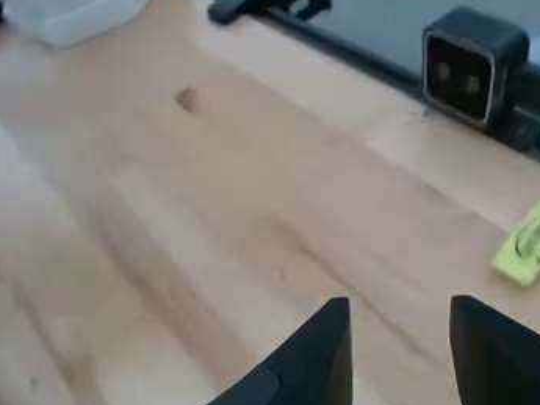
> How far back from the lens is point (63, 75)? Tell me briefly.
Estimated at 16 inches.
> How far away does point (323, 7) sit from the point where this was shot? Answer in a sentence.
Point (323, 7) sits about 27 inches away.
> Not the pixel distance, the real one: how far is point (63, 252) from point (367, 326)? Answer in a sentence.
The distance is about 7 inches.
